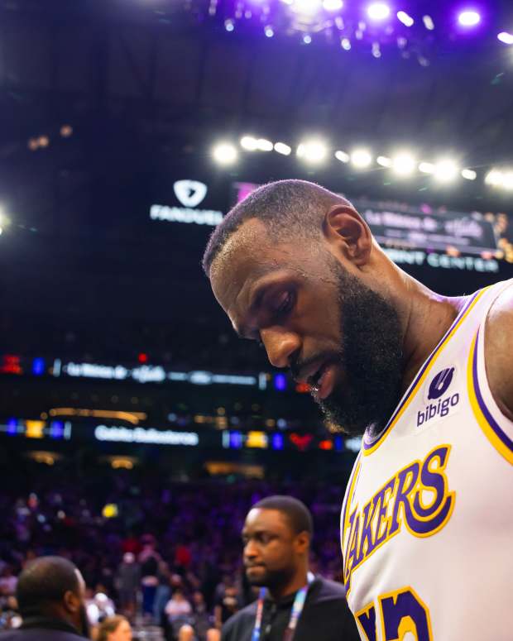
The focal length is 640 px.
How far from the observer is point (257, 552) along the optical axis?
10.4 ft

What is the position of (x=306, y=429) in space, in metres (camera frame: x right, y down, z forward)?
(1.43, 3.13, 18.23)

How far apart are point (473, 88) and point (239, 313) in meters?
9.86

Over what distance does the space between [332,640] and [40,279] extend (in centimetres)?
1310

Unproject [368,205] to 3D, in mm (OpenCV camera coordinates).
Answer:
(1626, -1668, 9227)

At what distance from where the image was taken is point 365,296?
3.81 feet

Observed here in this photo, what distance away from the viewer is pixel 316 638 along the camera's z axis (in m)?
2.63

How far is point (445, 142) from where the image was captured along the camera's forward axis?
35.3 feet

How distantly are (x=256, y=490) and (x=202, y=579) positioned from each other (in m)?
8.17

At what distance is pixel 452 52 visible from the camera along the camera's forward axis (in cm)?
806

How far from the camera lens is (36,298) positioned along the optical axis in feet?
50.3

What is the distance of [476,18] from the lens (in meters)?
7.53

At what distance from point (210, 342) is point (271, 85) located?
343 inches

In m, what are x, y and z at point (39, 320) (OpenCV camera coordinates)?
(-5.54, 0.00, 16.22)

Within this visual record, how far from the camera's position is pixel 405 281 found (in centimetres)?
122

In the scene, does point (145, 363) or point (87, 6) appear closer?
point (87, 6)

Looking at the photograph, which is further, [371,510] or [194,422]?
[194,422]

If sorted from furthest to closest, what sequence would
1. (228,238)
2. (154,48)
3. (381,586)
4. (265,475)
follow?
1. (265,475)
2. (154,48)
3. (228,238)
4. (381,586)

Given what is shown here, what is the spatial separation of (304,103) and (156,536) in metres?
9.58

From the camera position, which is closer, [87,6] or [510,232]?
[87,6]

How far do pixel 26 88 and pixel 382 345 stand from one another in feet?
33.0

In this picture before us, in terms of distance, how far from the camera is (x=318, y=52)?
8914 mm

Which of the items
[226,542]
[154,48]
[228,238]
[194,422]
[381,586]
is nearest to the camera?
[381,586]
